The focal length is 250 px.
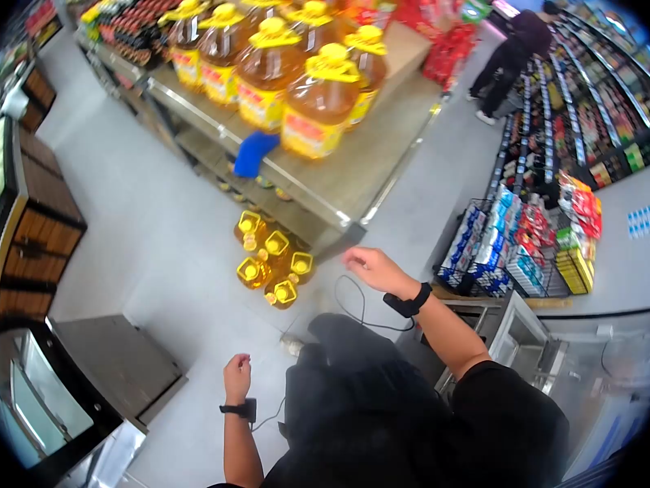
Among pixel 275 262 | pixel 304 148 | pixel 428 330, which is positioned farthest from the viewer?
pixel 275 262

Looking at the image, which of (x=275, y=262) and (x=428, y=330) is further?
(x=275, y=262)

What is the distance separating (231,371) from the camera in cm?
53.0

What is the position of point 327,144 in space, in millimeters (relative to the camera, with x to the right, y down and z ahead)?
(5, -239, 564)

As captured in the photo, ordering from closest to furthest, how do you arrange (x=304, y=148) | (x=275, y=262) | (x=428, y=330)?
(x=428, y=330)
(x=304, y=148)
(x=275, y=262)

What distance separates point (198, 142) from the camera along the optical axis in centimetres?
98.0

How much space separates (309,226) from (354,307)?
0.573m

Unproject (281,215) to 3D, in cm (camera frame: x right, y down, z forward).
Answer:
(-17.9, -11.7, 102.1)

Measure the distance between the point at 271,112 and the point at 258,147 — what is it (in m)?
0.105

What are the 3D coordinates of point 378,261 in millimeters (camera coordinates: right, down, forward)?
(101, 33, 466)

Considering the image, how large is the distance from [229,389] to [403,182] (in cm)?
163.9

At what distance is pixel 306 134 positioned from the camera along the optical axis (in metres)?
0.526

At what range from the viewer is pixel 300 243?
1.273m

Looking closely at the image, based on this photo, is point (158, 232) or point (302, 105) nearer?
point (302, 105)

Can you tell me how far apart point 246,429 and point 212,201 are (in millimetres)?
1176

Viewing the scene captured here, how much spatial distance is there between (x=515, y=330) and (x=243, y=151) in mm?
1478

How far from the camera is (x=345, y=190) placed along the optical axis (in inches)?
26.41

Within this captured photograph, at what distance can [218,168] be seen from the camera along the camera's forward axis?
101.6cm

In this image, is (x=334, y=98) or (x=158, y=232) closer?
(x=334, y=98)

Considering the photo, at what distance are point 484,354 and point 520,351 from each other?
111.4cm

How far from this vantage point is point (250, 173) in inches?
24.74

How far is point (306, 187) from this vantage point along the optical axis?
61.6cm

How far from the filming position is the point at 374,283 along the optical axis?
1.503 feet
